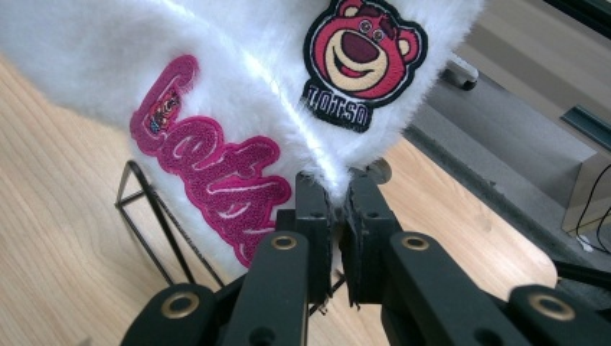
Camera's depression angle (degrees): 52°
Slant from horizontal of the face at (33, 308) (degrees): 0°
